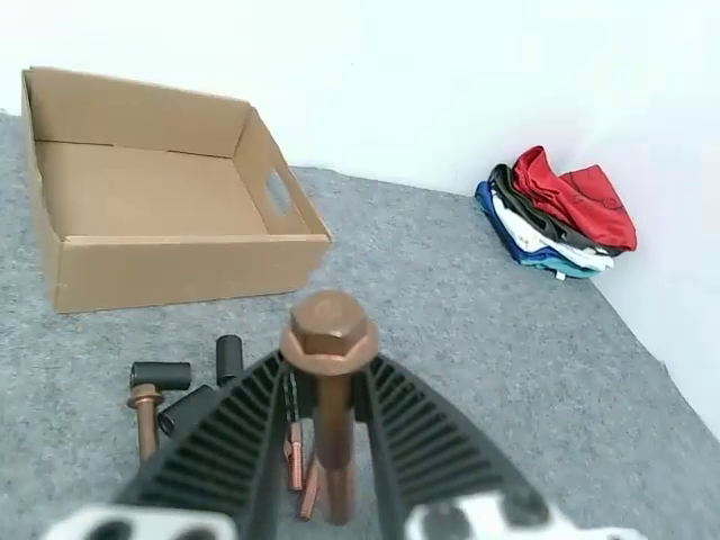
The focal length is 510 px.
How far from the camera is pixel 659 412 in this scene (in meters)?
0.59

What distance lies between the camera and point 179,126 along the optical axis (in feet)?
1.57

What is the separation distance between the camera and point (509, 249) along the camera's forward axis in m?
0.69

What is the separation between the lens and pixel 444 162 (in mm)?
687

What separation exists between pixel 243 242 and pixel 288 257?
45 mm

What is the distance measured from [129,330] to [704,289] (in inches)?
25.25

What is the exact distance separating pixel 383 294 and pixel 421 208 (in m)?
0.20

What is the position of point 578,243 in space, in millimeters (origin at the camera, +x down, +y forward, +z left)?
(-35, 663, -287)

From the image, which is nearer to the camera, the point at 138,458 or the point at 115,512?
the point at 115,512

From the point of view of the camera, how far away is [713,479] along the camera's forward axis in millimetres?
548

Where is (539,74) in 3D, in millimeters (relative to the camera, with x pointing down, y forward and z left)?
(-242, 631, -224)

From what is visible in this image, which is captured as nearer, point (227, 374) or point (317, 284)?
point (227, 374)

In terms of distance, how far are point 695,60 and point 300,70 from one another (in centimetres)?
49.4

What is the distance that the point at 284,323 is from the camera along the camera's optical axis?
41.4 cm

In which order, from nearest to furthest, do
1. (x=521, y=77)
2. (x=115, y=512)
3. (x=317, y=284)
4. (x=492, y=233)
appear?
(x=115, y=512) < (x=317, y=284) < (x=521, y=77) < (x=492, y=233)

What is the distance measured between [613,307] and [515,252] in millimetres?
175

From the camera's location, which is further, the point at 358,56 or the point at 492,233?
the point at 492,233

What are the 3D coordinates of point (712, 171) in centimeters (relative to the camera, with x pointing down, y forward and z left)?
(-11.9, 61.4, -42.8)

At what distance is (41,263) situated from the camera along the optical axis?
0.35 m

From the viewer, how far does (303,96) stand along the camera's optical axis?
1.771 ft

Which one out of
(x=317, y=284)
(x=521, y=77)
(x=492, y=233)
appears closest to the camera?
(x=317, y=284)

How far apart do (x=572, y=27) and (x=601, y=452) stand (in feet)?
1.54

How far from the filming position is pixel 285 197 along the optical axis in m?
0.50
